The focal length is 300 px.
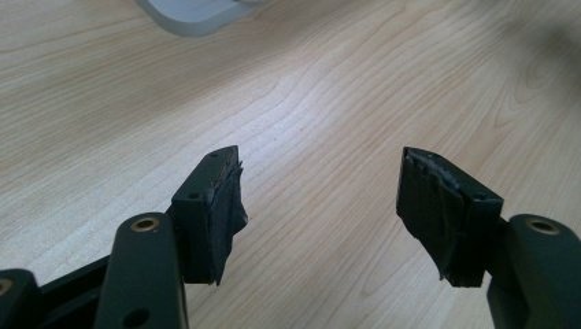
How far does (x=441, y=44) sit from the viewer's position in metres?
0.262

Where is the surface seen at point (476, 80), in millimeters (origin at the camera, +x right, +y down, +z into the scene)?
(165, -74, 259)

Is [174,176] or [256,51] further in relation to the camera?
[256,51]

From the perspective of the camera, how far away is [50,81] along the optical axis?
152 millimetres

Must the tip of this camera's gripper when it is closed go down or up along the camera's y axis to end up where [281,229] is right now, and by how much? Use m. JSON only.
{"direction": "down", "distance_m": 0.029}

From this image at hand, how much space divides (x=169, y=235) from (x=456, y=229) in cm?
6.9

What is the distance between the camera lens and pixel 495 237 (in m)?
0.072

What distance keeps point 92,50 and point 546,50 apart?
1.365 ft

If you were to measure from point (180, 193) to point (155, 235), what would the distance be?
1.2 cm

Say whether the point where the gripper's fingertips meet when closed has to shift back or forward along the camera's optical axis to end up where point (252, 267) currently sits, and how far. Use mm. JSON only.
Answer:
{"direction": "forward", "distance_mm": 37}

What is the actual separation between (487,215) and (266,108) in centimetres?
13.8

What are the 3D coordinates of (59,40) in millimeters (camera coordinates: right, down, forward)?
(-125, -67, 161)

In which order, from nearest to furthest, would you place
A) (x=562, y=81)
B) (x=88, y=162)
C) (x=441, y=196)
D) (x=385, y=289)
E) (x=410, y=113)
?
(x=441, y=196), (x=88, y=162), (x=385, y=289), (x=410, y=113), (x=562, y=81)

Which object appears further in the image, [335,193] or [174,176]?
[335,193]

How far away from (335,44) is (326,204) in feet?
0.407

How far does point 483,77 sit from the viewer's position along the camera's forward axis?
263 millimetres

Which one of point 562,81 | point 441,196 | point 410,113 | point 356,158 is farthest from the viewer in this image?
point 562,81

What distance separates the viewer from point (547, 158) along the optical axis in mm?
252

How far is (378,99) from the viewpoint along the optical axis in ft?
0.707

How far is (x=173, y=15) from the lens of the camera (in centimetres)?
17.5

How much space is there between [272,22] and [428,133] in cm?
13.9

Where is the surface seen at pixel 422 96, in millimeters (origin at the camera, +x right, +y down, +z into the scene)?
(104, -53, 231)

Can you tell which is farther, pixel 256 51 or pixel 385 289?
pixel 256 51

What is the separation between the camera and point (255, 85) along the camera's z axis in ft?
0.618

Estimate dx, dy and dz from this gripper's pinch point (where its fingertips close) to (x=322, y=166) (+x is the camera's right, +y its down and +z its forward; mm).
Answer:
(10, -5, 70)

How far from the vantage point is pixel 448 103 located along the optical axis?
0.237 meters

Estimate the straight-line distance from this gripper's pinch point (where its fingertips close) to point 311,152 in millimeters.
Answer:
72
